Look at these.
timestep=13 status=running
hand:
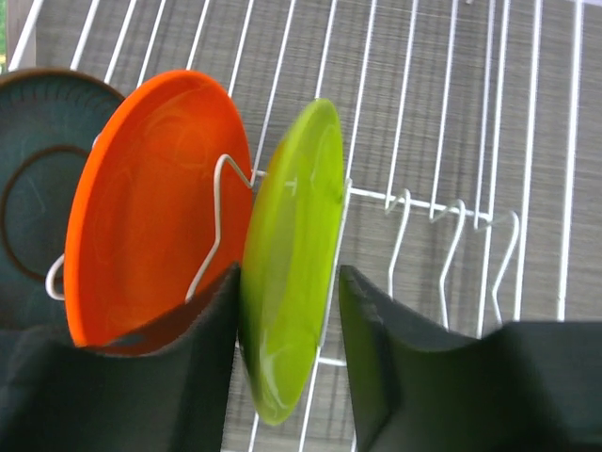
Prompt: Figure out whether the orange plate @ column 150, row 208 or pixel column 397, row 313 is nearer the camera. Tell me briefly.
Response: Going with pixel column 397, row 313.

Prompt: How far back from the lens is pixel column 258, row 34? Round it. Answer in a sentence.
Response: Pixel column 258, row 34 sits about 28 centimetres away.

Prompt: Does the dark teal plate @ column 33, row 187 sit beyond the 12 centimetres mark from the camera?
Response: Yep.

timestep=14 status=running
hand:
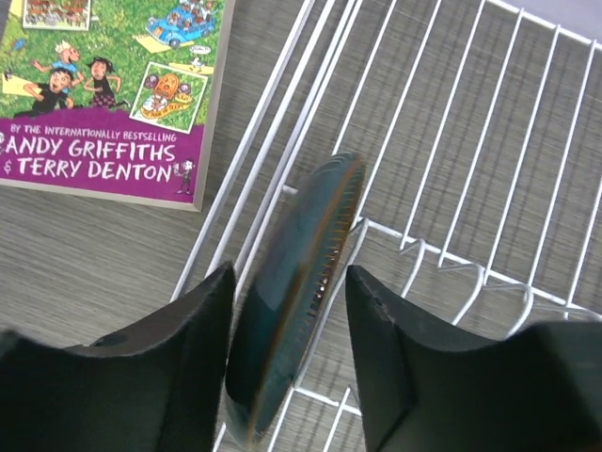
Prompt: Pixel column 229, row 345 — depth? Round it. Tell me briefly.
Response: Looks like 12 centimetres.

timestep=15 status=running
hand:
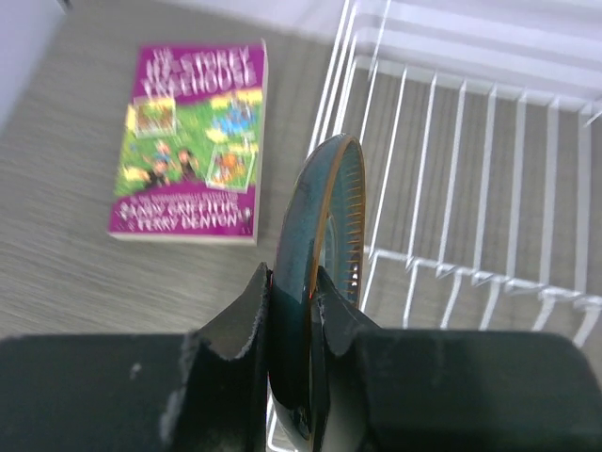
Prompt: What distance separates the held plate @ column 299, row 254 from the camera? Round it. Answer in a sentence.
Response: The camera is 11 centimetres from the held plate @ column 299, row 254.

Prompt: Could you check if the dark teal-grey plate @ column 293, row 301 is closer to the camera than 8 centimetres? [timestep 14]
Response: Nope.

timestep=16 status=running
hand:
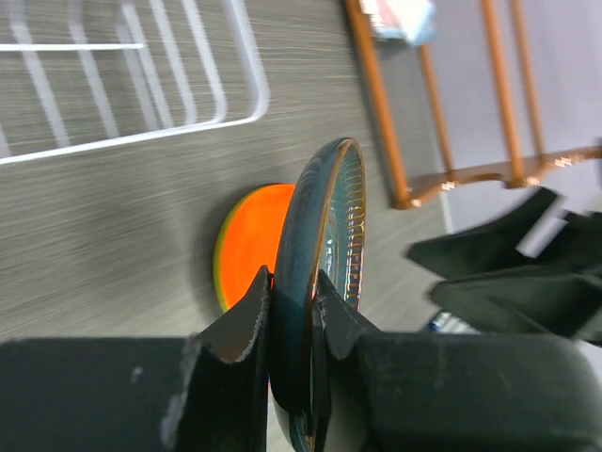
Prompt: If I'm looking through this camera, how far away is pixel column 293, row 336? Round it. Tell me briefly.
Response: Somewhere near 10 centimetres.

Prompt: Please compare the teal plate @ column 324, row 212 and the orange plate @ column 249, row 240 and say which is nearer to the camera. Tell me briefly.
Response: Looks like the teal plate.

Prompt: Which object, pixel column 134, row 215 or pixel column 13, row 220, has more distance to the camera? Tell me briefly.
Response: Probably pixel column 134, row 215.

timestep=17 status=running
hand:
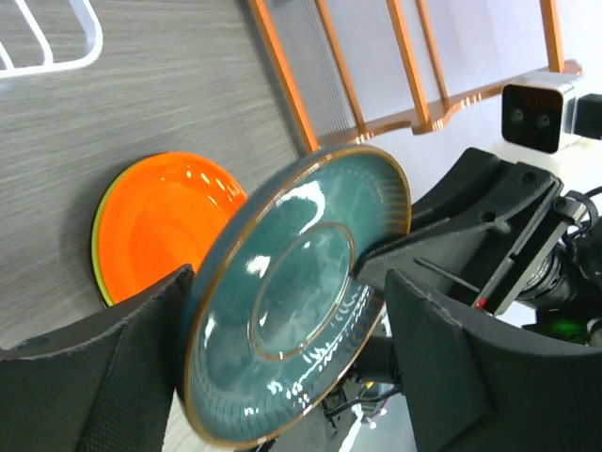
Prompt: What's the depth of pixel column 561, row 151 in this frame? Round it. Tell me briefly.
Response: Maybe 23 centimetres.

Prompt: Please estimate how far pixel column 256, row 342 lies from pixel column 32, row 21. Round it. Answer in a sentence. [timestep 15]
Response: I get 48 centimetres.

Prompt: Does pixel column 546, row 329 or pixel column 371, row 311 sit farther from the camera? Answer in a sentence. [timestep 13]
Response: The farther one is pixel column 371, row 311.

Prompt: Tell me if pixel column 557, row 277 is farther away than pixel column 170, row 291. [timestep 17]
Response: Yep.

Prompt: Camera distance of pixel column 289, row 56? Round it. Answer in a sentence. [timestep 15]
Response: The depth is 39 centimetres.

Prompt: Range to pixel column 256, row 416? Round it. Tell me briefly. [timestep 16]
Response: Around 7 centimetres.

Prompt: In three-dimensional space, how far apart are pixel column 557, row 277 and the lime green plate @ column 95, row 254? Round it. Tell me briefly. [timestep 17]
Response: Best guess: 31 centimetres.

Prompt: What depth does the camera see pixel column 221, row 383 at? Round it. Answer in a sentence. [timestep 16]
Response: The depth is 5 centimetres.

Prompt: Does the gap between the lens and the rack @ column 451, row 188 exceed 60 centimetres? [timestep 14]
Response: Nope.

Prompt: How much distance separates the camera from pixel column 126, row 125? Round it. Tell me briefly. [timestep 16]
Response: Somewhere near 27 centimetres.

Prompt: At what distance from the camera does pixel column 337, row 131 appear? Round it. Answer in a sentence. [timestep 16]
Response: The depth is 45 centimetres.

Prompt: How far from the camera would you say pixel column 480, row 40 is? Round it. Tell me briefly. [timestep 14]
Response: Around 28 centimetres.

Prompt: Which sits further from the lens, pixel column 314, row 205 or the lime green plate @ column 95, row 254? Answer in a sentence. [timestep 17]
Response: The lime green plate @ column 95, row 254 lies farther out.

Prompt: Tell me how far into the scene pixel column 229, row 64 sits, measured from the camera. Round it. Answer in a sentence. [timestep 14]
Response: I'd estimate 26 centimetres.

